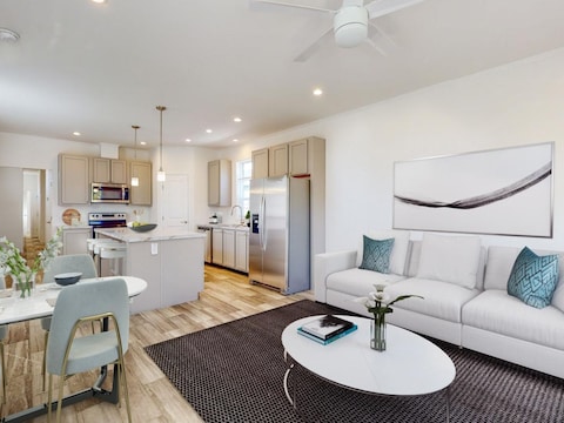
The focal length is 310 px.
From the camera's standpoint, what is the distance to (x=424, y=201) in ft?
12.3

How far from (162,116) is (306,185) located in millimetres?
2521

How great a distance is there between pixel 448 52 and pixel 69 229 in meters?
7.00

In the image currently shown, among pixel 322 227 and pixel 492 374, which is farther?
pixel 322 227

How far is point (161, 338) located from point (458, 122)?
398 centimetres

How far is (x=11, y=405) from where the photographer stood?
6.65ft

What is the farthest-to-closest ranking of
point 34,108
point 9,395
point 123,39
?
point 34,108 → point 123,39 → point 9,395

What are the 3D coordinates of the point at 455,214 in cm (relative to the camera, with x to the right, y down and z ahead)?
(200, 3, 351)

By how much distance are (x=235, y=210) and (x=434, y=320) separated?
195 inches

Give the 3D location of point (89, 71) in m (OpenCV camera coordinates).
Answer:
(-2.01, -1.47, 3.19)

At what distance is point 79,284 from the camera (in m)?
1.67

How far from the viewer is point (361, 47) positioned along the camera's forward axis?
2763mm

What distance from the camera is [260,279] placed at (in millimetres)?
5047

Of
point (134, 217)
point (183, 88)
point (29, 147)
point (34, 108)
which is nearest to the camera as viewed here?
point (183, 88)

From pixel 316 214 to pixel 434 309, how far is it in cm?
242

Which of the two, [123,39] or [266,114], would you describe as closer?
[123,39]

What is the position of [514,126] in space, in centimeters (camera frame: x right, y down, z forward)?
(235, -86, 309)

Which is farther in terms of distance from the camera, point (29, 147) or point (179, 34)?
point (29, 147)

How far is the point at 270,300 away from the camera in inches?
169

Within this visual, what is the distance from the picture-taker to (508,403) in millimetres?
2026

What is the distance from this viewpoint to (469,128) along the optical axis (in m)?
3.40

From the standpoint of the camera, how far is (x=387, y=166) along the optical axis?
4.15 metres

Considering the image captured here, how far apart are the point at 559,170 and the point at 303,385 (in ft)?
9.90
